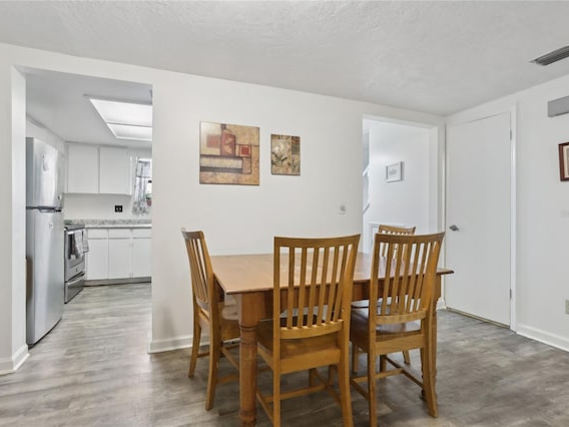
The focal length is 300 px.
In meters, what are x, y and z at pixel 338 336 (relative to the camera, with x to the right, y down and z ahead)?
(0.27, 0.62, 1.54)

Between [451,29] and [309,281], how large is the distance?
180cm

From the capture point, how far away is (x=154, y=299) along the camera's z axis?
2.44m

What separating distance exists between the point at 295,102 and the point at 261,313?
2179 millimetres

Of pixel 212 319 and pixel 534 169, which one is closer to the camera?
pixel 212 319

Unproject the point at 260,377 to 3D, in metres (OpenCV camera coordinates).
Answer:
(-0.16, 1.10, 2.03)

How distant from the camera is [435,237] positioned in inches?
63.3

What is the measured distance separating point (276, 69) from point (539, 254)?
2874 millimetres

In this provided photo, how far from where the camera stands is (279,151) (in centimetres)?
288

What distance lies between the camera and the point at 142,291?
4.20 metres

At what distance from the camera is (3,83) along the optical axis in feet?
6.73

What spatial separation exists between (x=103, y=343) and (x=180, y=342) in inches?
26.1

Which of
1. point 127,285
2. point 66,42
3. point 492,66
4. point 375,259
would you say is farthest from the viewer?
point 127,285

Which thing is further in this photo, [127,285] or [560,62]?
[127,285]

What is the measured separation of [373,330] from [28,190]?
2.77 metres

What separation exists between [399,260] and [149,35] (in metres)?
2.08

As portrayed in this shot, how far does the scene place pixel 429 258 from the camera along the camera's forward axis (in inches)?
65.1

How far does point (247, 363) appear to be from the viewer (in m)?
1.42

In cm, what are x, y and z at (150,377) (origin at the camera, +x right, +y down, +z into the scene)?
(-90, 110, 201)

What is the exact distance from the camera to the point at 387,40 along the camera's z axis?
2.05 meters

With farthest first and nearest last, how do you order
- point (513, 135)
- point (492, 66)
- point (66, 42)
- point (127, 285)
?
point (127, 285) → point (513, 135) → point (492, 66) → point (66, 42)

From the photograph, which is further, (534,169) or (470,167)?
(470,167)

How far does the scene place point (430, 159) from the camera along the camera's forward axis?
3.75 metres
